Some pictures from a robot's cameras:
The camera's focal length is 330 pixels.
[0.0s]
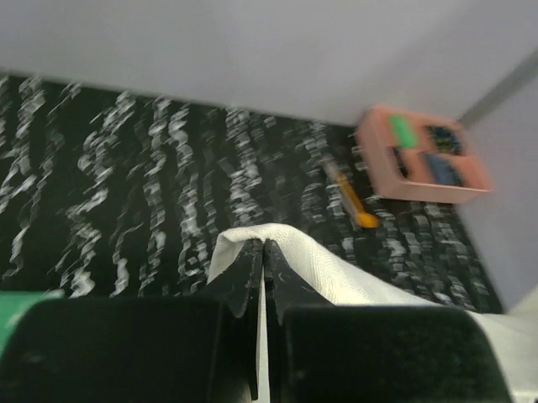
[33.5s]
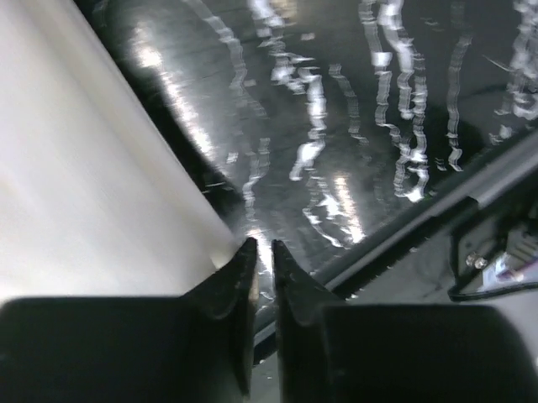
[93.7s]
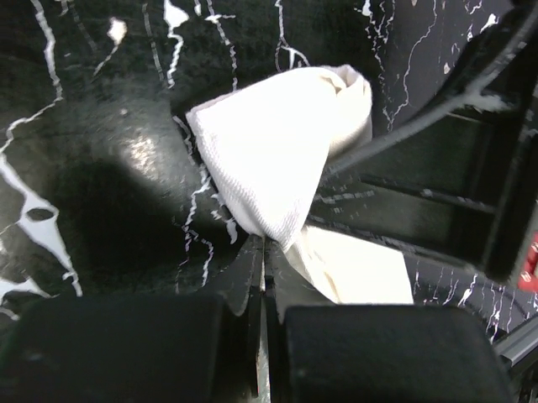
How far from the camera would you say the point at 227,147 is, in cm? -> about 12.2 centimeters
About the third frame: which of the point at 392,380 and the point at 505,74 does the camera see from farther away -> the point at 505,74
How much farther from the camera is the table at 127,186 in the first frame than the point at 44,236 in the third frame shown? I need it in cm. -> 46.7 centimeters
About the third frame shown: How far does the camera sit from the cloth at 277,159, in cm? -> about 12.7 centimeters
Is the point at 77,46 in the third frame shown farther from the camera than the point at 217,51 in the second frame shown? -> no
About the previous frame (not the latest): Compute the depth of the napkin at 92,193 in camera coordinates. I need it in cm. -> about 12.5 centimeters
